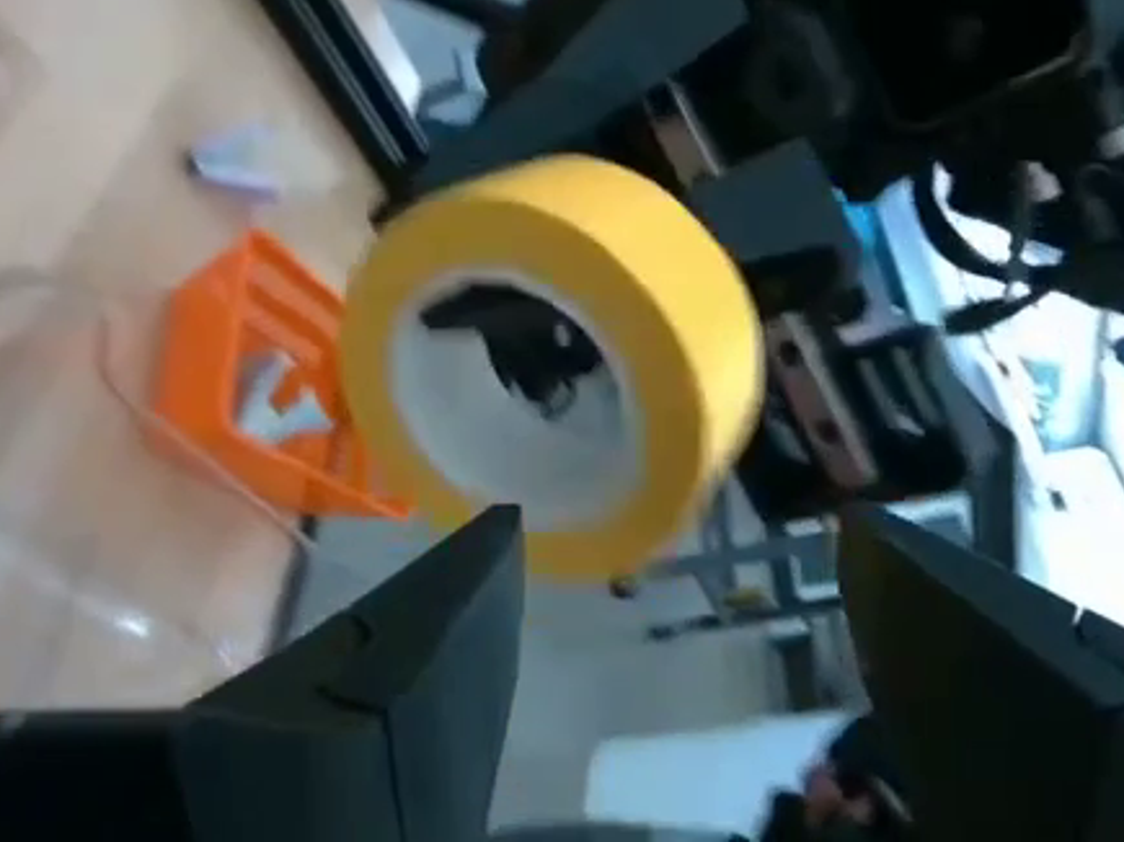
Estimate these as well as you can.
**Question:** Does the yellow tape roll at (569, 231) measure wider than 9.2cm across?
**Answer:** No

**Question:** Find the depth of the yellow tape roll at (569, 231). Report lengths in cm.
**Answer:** 11.6cm

